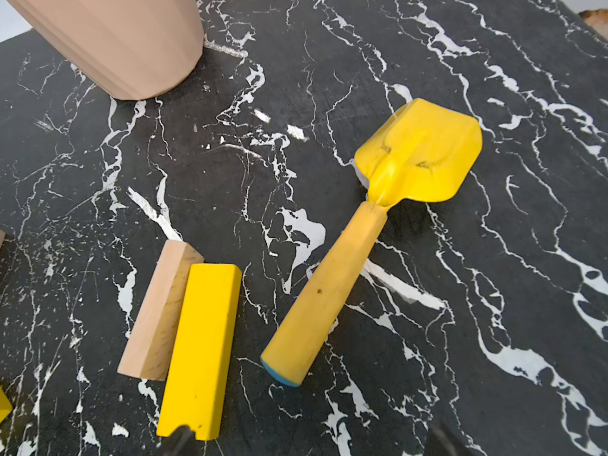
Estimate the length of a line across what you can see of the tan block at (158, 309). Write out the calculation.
Physical size ~ 2.2 cm
Edges: (142, 304), (179, 317)
Apparent size = sqrt((179 - 142)**2 + (317 - 304)**2) = 39 px
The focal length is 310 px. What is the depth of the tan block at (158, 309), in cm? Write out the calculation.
Distance from the camera = focal length * physical size / apparent size = 310 * 2.2 / 39 = 17.5 cm
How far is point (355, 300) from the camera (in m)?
0.187
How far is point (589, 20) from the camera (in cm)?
28.0
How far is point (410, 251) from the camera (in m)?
0.192
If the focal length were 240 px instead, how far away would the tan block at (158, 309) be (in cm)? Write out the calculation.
Distance from the camera = focal length * physical size / apparent size = 240 * 2.2 / 39 = 13.5 cm
